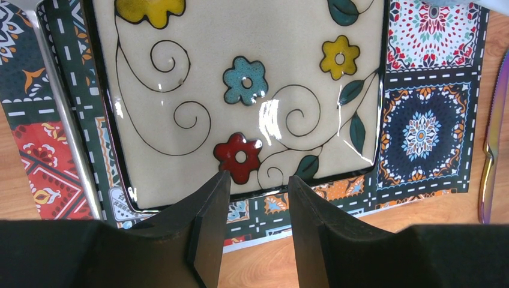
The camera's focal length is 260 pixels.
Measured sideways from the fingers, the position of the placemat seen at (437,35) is 0.166 m right.
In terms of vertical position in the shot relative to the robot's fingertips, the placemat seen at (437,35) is further up.
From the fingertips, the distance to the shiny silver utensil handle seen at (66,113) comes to 0.136 m.
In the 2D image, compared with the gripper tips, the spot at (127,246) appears lower.
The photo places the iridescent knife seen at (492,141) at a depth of 0.302 m.
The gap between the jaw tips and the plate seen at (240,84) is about 0.079 m.
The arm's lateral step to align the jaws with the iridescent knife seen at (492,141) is 0.274 m right.
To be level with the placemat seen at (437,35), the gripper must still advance 0.157 m.
